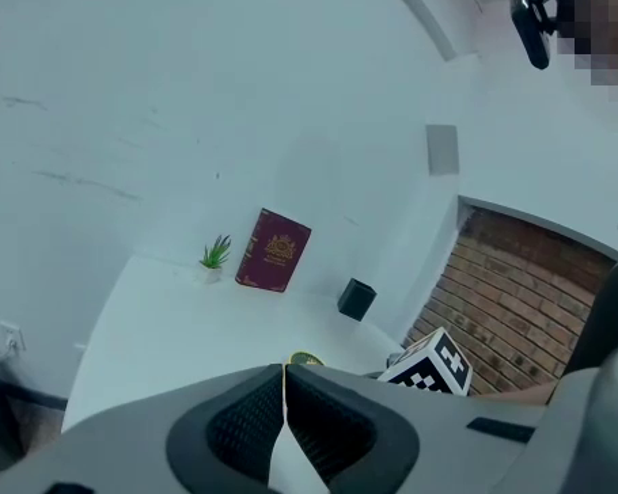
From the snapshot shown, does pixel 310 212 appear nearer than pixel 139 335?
No

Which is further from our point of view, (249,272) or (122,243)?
(249,272)

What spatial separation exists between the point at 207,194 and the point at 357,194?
487 millimetres

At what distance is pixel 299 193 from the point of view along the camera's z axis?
59.0 cm

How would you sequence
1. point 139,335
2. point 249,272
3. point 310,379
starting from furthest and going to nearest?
point 249,272
point 139,335
point 310,379

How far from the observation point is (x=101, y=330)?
0.592 feet

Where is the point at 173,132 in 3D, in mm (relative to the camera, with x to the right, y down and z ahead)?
(-289, -262, 366)

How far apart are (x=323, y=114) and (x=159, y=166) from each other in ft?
1.51

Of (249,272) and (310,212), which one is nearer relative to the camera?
(249,272)

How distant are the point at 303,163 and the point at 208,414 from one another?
0.60 m

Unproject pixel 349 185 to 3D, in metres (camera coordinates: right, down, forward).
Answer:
(0.137, -0.205, 0.676)

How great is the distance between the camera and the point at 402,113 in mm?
710

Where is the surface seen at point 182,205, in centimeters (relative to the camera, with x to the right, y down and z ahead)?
(-29.6, -10.4, 42.9)

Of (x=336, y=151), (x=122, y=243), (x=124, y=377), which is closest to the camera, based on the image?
(x=124, y=377)

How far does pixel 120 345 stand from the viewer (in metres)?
0.18

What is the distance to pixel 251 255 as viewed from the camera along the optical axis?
533 mm

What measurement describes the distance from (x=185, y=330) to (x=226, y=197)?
0.33m

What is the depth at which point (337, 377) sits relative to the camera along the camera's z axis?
0.268 ft

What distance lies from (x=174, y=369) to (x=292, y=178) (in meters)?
0.52

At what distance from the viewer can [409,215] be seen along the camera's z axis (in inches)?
35.82

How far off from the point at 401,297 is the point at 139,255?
0.96m

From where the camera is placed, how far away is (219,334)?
31.6cm

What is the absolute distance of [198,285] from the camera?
16.94 inches
